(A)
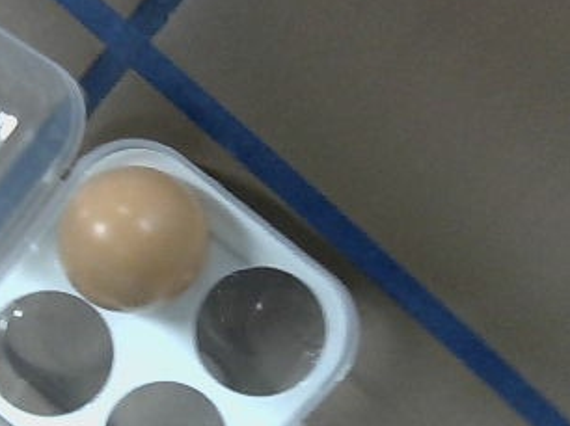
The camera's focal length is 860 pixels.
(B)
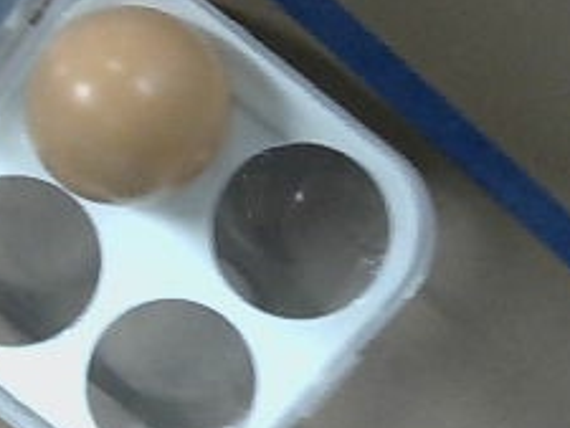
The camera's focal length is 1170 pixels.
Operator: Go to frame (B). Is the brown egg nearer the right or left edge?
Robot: left
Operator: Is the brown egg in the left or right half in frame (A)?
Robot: left
